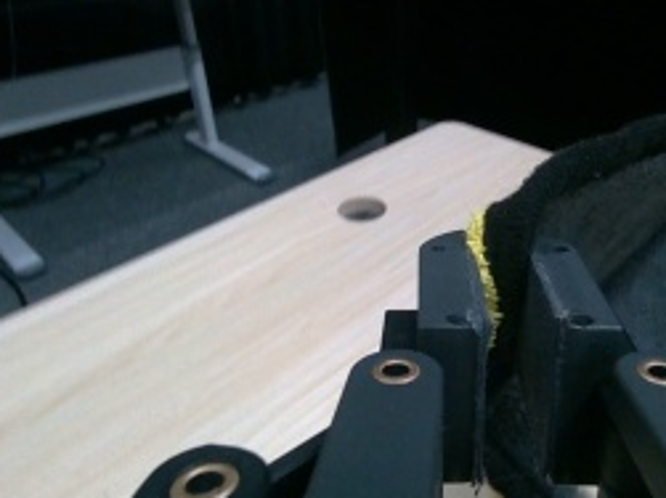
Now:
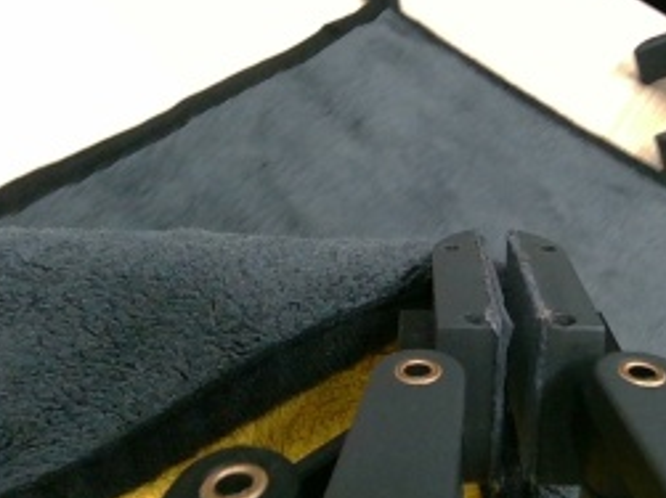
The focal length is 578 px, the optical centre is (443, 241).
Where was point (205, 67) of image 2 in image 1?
hidden
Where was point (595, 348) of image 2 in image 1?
on the gripper
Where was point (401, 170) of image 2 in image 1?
hidden
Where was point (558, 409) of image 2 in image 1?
on the gripper
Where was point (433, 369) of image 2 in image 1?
on the gripper
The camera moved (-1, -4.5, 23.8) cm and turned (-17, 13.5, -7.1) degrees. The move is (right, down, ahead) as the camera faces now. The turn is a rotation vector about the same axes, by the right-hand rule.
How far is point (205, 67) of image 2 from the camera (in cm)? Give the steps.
Same point in image 1: hidden, so can't triangulate
Depth ≈ 23.8 cm
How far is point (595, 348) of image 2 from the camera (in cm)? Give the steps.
Same point in image 1: it moves with the camera, so can't triangulate
Depth ≈ 8.0 cm
